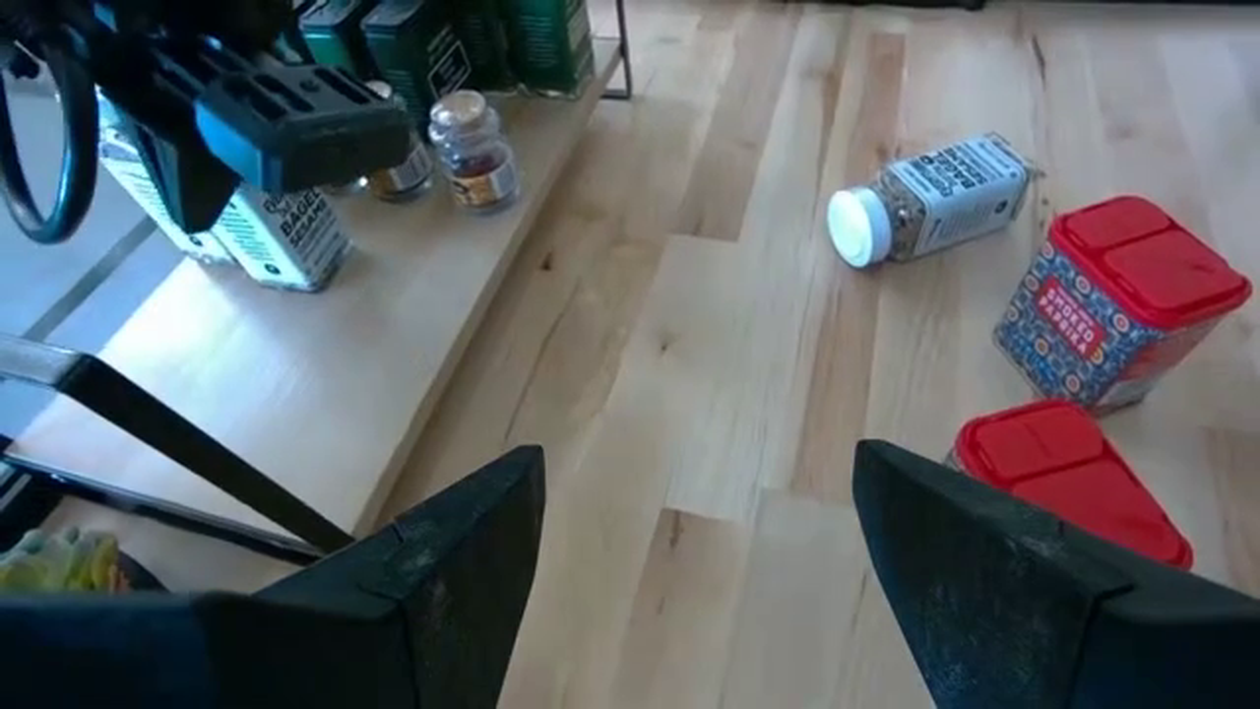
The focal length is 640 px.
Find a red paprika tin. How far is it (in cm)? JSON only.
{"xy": [1127, 294], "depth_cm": 25.4}
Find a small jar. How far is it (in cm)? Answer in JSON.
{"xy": [465, 130], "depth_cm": 33.3}
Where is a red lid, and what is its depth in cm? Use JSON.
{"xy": [1144, 258], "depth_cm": 25.9}
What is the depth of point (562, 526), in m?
0.305
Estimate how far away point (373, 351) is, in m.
0.322
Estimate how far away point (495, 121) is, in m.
0.344
